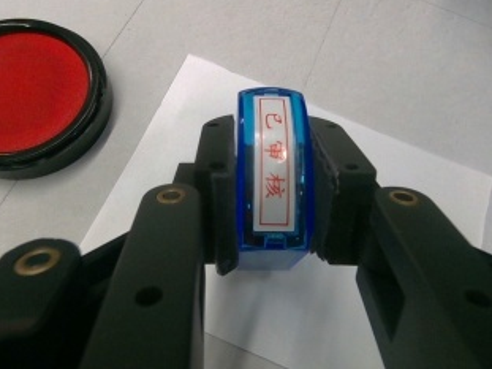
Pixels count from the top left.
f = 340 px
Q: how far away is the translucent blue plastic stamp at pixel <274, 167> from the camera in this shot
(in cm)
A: 9.7 cm
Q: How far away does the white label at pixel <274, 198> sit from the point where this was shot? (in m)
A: 0.097 m
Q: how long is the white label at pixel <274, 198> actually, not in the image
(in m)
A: 0.040 m
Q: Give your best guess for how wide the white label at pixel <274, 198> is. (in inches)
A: 0.4 in
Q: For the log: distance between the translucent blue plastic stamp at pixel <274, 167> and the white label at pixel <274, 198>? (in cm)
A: 0.9 cm
